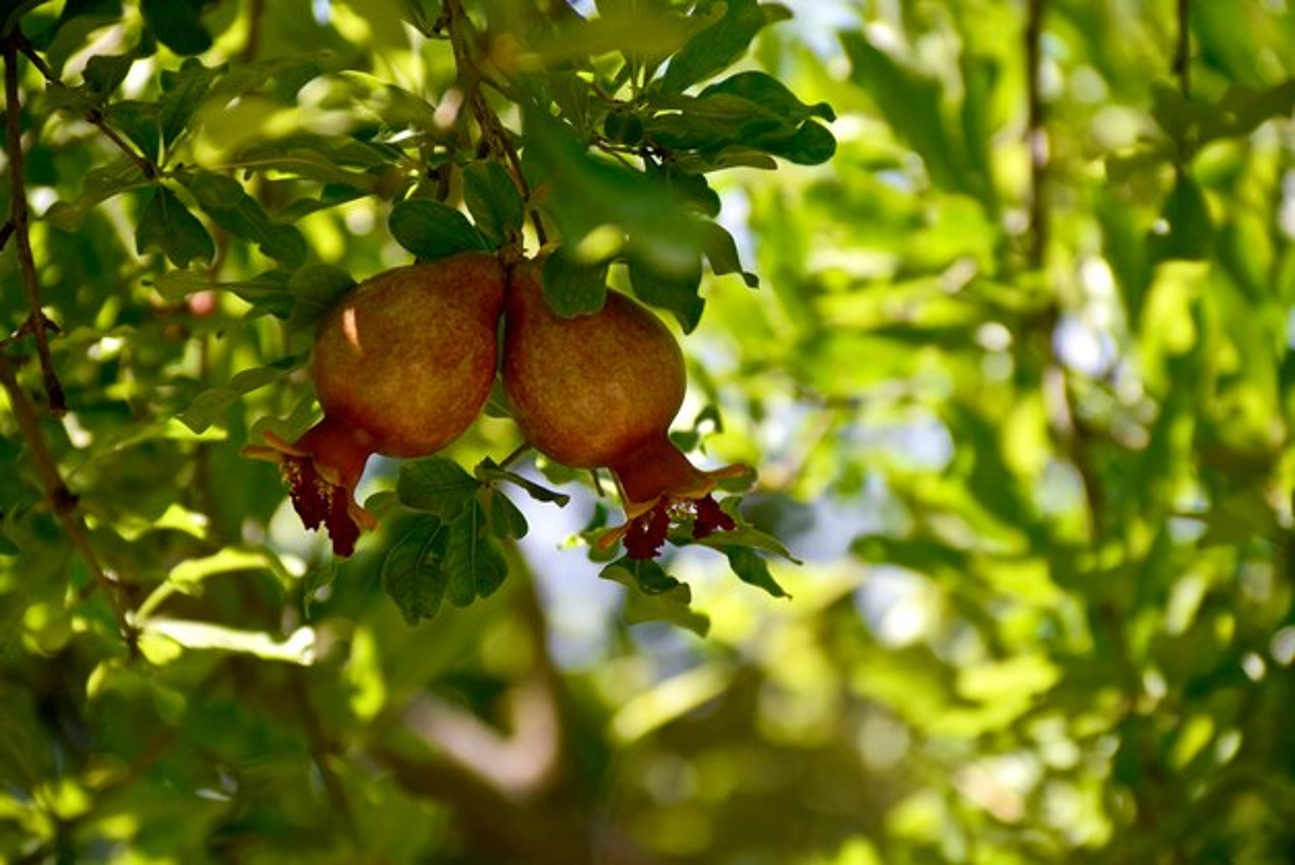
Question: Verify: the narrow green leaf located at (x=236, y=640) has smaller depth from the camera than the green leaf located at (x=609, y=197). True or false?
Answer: false

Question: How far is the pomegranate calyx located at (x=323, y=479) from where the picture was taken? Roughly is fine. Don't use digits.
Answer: seventy-three centimetres

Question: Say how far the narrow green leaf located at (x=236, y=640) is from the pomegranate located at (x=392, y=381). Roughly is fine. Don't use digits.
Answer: nineteen centimetres

